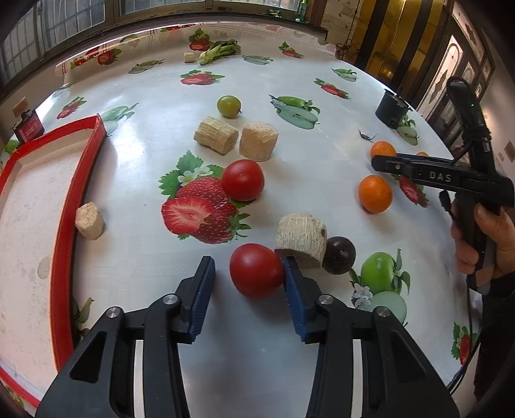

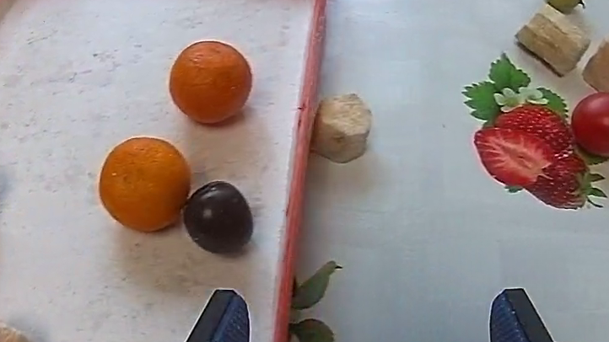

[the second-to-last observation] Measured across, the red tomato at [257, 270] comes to 3.0 centimeters.
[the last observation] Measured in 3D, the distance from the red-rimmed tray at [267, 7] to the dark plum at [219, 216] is 14.5 centimeters.
